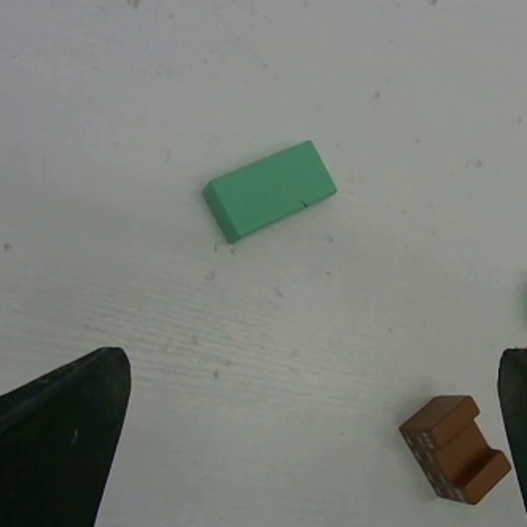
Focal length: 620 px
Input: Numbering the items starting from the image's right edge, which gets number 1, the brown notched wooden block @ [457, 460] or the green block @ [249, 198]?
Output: the brown notched wooden block
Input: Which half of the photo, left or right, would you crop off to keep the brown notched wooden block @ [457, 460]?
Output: left
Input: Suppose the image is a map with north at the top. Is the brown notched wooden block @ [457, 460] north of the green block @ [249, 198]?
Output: no
